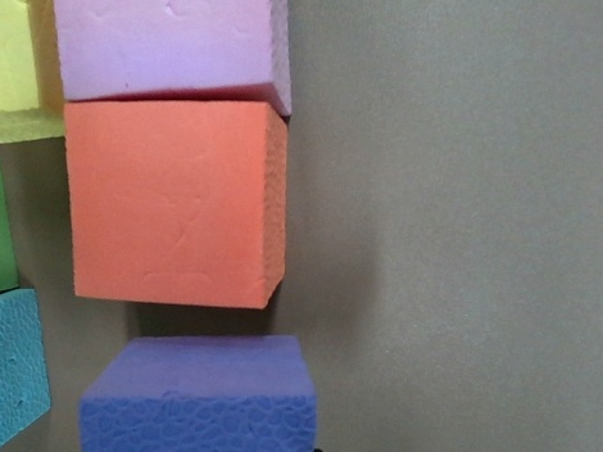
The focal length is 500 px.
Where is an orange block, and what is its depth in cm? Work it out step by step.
Location: (177, 181)
Edges: (176, 102), (176, 303)
Size in pixels = 303 − 102 = 201 px
Actual size ≈ 5.8 cm
Distance = focal length × actual size / size in pixels = 500 × 5.8 / 201 = 14.4 cm
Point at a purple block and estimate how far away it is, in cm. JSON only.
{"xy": [198, 425], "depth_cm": 12.2}
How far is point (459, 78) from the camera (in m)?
0.176
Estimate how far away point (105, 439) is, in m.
0.124
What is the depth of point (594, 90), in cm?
16.9
